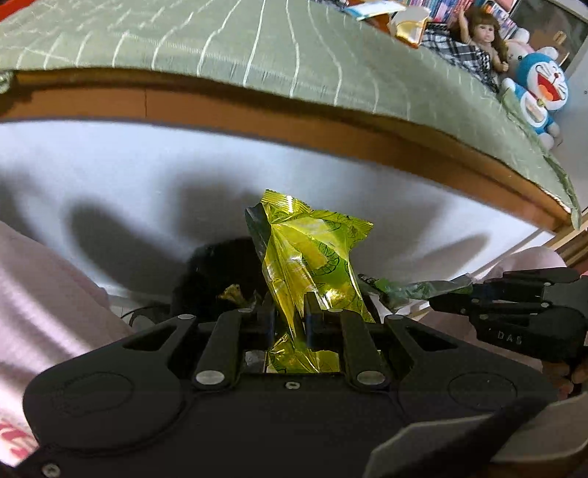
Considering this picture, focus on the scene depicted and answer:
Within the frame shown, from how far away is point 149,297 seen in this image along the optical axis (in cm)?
51.0

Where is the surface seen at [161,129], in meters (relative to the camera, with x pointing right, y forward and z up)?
(-0.123, 0.226, 0.097)

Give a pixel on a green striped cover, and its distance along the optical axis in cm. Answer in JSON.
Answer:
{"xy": [294, 55], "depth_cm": 16.0}

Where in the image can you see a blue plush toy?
(540, 92)

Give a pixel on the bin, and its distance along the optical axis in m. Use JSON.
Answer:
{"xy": [216, 275], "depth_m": 0.382}

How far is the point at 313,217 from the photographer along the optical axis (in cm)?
17.0

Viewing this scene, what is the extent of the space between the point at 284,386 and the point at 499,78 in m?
0.87

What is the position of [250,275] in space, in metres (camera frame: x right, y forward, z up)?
(-0.064, 0.419, -0.066)

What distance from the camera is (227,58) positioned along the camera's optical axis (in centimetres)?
14.2

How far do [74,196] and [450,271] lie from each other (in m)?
0.70

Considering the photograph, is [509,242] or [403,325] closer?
[403,325]

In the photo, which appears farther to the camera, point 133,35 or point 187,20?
point 187,20

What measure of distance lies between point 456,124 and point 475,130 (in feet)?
0.11

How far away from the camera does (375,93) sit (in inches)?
6.75

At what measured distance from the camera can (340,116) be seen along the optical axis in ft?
0.67

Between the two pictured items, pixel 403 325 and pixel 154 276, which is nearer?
pixel 403 325

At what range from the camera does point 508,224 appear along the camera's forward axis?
0.39 meters

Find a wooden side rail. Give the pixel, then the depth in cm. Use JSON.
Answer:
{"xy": [330, 124], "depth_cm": 21.3}

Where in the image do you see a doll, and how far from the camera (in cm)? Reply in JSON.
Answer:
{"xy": [485, 37], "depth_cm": 45.9}

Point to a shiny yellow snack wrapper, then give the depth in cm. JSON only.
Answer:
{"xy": [311, 261], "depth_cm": 15.0}

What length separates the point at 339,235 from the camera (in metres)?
0.16

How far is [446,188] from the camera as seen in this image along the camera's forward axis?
1.015 feet

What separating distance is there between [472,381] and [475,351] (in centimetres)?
1.5
